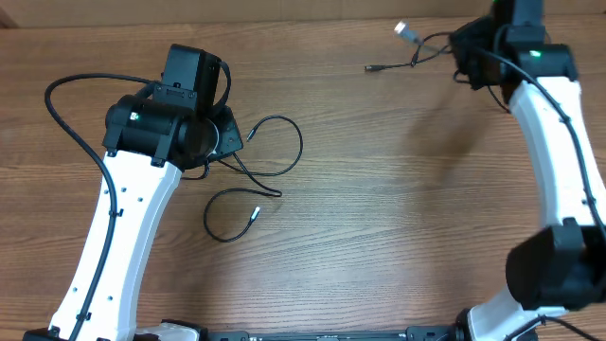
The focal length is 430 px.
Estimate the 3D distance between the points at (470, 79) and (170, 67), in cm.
47.3
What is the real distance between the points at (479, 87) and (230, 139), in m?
0.414
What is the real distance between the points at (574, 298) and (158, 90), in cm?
51.0
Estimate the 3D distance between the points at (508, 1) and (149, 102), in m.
0.469
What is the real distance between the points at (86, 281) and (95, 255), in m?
0.024
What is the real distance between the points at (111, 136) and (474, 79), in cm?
55.5
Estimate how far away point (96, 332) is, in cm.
37.9
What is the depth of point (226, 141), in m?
0.603
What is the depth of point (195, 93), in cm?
47.9
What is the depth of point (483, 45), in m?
0.638
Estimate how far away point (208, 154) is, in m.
0.584
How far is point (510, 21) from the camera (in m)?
0.562
